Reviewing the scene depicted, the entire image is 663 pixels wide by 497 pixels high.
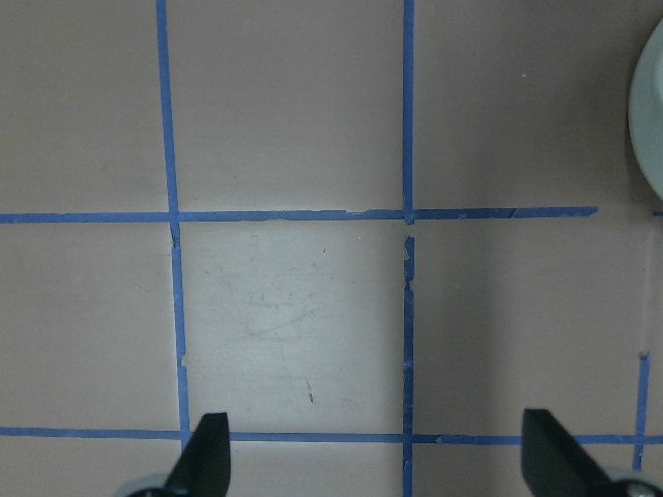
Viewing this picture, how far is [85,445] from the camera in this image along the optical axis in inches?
20.84

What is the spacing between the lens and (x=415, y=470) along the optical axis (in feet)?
1.69

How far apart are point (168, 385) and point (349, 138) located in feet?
1.06

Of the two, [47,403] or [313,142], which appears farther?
[47,403]

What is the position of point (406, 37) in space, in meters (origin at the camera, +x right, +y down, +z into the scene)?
(0.069, -0.202, 0.456)

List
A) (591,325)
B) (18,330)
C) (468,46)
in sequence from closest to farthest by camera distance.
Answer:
1. (468,46)
2. (591,325)
3. (18,330)

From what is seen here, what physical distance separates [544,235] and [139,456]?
0.49m

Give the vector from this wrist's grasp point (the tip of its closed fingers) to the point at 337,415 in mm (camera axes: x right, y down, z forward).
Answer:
(-9, 118, 350)

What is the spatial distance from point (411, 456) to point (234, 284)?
0.26 meters

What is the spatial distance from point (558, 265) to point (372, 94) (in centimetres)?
25.0

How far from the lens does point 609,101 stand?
455 millimetres

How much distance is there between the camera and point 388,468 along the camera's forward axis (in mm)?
515

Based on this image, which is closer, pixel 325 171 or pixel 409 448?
pixel 325 171

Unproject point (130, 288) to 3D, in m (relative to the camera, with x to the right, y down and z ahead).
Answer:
(-0.214, 0.040, 0.503)

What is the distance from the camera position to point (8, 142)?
488 millimetres

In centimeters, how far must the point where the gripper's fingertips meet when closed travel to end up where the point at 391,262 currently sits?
33.2

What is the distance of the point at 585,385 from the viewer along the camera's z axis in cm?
49.2

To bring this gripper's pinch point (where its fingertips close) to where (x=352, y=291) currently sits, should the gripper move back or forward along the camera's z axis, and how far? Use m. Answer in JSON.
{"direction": "forward", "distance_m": 0.331}

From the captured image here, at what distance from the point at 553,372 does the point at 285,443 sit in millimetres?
291

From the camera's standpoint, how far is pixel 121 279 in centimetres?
50.2

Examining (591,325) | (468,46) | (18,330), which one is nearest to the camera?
(468,46)

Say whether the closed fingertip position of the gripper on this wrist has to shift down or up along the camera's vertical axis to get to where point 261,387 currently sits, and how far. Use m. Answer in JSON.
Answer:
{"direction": "down", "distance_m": 0.088}

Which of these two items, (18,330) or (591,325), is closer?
(591,325)

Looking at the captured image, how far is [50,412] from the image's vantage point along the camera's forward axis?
0.53 meters

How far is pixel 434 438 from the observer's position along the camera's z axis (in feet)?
1.67

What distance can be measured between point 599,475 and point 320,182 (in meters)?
0.39

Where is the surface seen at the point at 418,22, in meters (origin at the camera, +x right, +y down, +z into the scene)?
(0.079, -0.216, 0.454)
